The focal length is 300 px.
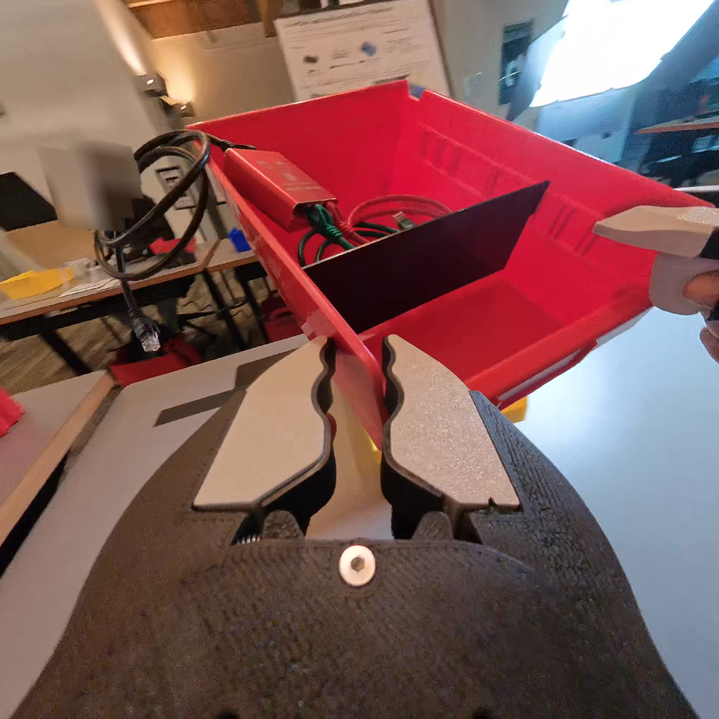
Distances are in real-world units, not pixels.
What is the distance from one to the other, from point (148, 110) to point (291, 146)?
15.825 ft

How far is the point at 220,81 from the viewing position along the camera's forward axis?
4701mm

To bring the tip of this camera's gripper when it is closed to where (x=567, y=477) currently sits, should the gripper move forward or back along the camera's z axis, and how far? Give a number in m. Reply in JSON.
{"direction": "forward", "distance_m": 0.204}

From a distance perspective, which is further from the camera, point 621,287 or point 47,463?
point 47,463

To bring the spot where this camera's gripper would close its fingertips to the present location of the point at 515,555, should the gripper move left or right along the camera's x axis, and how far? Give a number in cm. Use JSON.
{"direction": "right", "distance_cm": 2.9}

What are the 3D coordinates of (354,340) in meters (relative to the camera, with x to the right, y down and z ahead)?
(-0.002, -0.007, 0.117)

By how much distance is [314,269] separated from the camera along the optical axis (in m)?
0.164

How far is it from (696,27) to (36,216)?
90.28 inches

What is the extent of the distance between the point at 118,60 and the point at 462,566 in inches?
200.19

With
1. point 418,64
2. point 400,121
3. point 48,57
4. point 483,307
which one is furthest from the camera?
point 48,57

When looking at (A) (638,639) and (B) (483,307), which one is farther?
(B) (483,307)

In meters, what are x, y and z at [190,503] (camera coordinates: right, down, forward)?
(-0.035, 0.030, 0.063)

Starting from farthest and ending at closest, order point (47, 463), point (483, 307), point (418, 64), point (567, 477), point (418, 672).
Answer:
point (418, 64) → point (47, 463) → point (567, 477) → point (483, 307) → point (418, 672)

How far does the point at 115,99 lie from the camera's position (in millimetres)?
3263

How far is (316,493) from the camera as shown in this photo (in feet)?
0.238

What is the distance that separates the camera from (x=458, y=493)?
0.215ft

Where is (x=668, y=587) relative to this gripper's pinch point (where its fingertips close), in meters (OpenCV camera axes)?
(0.264, 0.203, 0.113)

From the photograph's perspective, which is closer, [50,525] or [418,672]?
[418,672]

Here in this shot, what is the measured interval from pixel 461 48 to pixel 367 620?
5.747 metres

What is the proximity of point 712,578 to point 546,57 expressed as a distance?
76.9 centimetres

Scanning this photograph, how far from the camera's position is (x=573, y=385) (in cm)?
45.8

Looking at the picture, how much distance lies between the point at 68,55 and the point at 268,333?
379.9 centimetres

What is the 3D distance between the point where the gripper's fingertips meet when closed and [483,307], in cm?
15.0

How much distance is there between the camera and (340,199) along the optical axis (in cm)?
31.7

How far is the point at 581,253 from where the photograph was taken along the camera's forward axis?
21.2 cm

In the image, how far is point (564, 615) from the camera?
1.76 inches

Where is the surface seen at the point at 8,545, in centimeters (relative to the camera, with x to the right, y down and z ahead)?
(-49.3, 26.1, 42.3)
